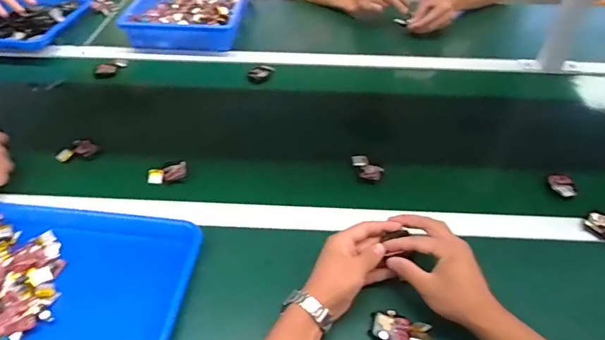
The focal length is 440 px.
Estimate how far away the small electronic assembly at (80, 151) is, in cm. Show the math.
Endpoints: (55, 156), (99, 148)
Actual size ≈ 7.4 cm
Apparent size = √((99 - 55)² + (156 - 148)²) = 45 px
Depth = focal length × actual size / apparent size = 440 × 7.4 / 45 = 72.4 cm
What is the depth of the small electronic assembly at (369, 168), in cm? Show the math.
Endpoints: (350, 157), (381, 178)
Actual size ≈ 5.9 cm
Apparent size = √((381 - 350)² + (178 - 157)²) = 37 px
Depth = focal length × actual size / apparent size = 440 × 5.9 / 37 = 70.2 cm
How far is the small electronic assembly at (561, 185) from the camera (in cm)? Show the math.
Endpoints: (546, 177), (577, 194)
Actual size ≈ 5.4 cm
Apparent size = √((577 - 546)² + (194 - 177)²) = 35 px
Depth = focal length × actual size / apparent size = 440 × 5.4 / 35 = 67.9 cm
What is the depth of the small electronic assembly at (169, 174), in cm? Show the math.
Endpoints: (147, 178), (187, 170)
Actual size ≈ 6.4 cm
Apparent size = √((187 - 147)² + (178 - 170)²) = 41 px
Depth = focal length × actual size / apparent size = 440 × 6.4 / 41 = 68.7 cm
